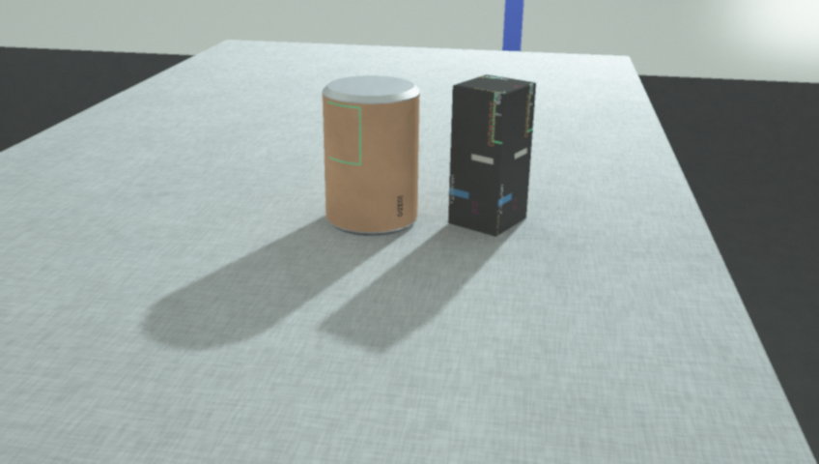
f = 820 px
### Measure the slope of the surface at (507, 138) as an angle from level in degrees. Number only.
90

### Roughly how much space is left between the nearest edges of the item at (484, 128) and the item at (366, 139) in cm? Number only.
2.4

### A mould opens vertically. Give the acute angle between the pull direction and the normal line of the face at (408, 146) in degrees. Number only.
90

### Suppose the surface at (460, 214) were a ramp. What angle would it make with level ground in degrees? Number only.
90

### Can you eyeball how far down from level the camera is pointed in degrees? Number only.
23

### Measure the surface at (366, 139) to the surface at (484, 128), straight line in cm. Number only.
8.8

